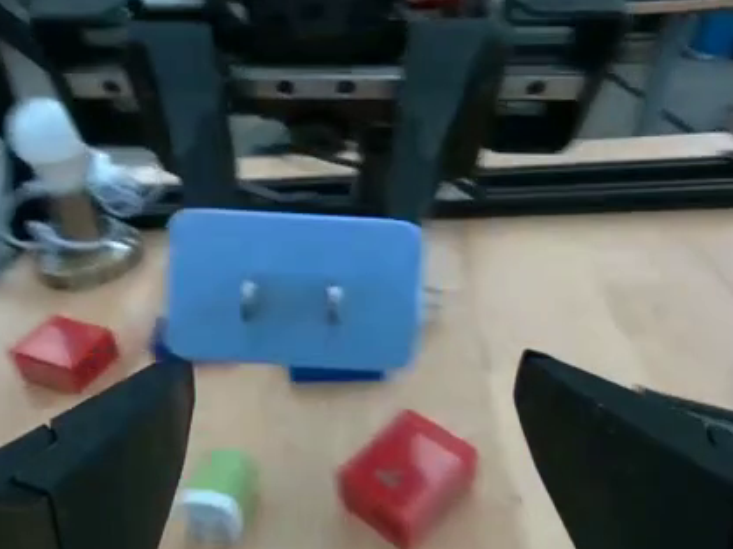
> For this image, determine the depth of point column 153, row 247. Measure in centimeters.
Maybe 52.0 cm.
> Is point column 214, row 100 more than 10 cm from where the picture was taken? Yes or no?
yes
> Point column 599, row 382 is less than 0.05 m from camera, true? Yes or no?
no
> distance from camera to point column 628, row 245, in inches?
Roughly 19.3 in from the viewpoint.
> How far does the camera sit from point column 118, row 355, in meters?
Point column 118, row 355 sits about 0.383 m away.
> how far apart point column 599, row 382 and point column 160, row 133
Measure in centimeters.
13.8 cm
